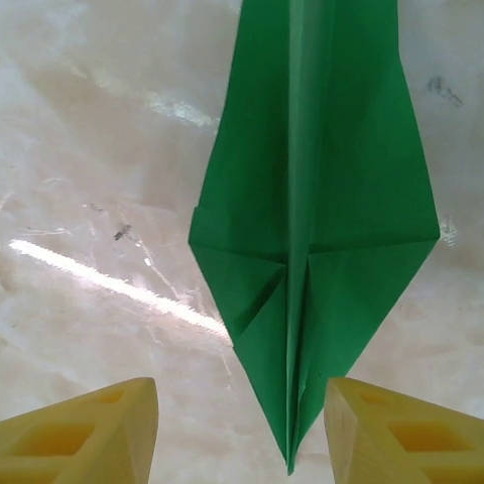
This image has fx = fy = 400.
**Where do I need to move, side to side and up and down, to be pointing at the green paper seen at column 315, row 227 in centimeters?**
right by 2.3 cm, up by 2.3 cm

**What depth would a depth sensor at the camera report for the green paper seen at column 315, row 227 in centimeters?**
12.7 cm

